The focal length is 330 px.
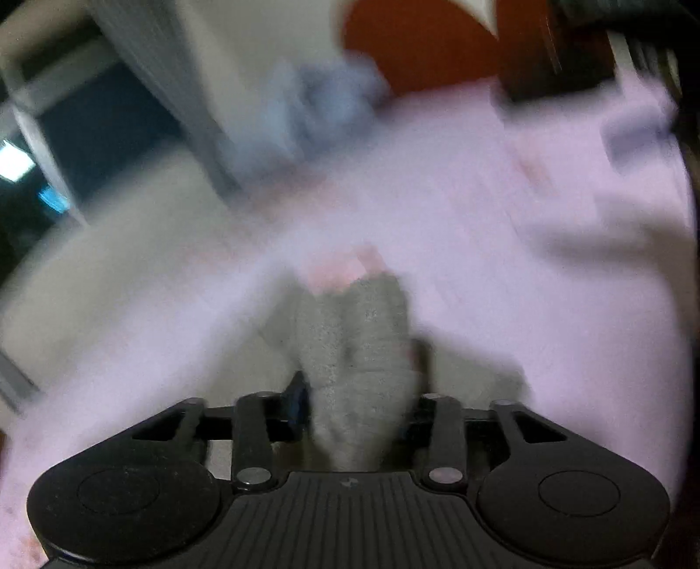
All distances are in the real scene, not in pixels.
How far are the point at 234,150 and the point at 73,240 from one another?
1043mm

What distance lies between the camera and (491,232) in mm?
282

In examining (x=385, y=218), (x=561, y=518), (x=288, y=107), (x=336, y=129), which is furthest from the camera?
(x=336, y=129)

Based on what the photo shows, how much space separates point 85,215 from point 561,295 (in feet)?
6.295

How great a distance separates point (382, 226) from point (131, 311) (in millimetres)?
872

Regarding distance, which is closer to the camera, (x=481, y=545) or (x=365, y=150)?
(x=481, y=545)

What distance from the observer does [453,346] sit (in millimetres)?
202

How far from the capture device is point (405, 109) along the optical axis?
40.80 inches

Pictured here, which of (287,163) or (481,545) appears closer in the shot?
(481,545)

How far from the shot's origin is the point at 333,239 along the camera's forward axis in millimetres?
447

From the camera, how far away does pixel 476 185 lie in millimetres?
376

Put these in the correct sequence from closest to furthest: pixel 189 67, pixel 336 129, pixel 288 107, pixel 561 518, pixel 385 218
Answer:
1. pixel 561 518
2. pixel 385 218
3. pixel 288 107
4. pixel 336 129
5. pixel 189 67

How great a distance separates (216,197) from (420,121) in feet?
4.147

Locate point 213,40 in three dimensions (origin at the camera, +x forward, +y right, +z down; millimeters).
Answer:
(1406, -859, -1642)

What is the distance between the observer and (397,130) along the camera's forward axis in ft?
3.109

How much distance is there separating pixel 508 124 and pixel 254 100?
5.643ft

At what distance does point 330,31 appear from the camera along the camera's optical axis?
3.208 ft

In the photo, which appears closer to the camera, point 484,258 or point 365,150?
point 484,258

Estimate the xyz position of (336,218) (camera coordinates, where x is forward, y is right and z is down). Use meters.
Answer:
(0.513, -0.024, -0.135)

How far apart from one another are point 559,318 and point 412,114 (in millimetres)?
1034

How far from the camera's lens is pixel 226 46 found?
4.610 feet

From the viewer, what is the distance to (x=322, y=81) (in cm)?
83.6

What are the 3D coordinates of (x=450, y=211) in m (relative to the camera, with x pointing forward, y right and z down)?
(0.350, 0.113, -0.104)
